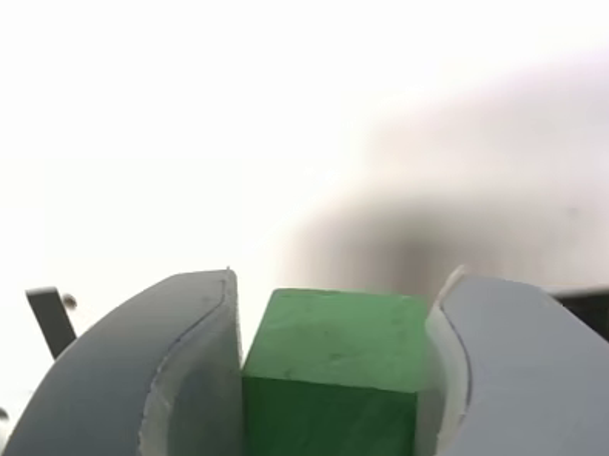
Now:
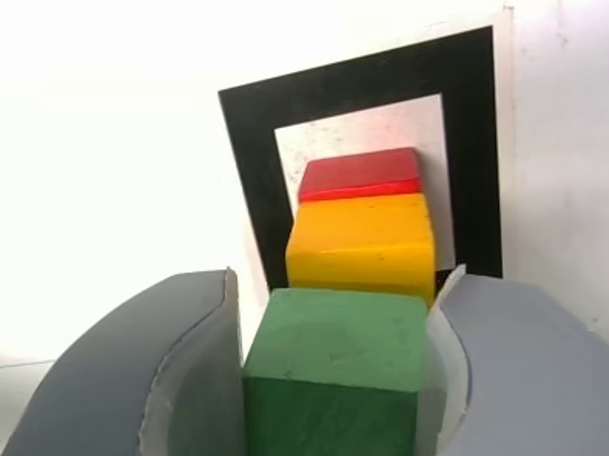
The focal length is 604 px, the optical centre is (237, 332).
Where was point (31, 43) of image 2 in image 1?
[247, 272]
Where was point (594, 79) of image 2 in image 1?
out of view
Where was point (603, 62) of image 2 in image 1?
out of view
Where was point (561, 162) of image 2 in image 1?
out of view
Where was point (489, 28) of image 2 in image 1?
out of view
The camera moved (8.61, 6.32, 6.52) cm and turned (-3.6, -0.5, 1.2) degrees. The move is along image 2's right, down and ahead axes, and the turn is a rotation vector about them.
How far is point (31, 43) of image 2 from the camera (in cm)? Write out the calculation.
Match in image 1: (247, 272)
Lens distortion: small
With the camera's turn undone = (247, 272) rotated by (3.6, 0.5, -1.2) degrees = (251, 233)
Parallax in x = 251 - 31 = 220 px
Pixels from centre = 251 - 237 = 14 px
Depth = (focal length * move right - pixels from centre * move ahead) / parallax = (604 * 8.61 - 14 * 6.52) / 220 = (5200.44 - 91.28) / 220 = 5109.16 / 220 = 23.2 cm
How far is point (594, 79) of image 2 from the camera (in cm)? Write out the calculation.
Match in image 1: out of view, so can't triangulate
Depth ~ 20.2 cm
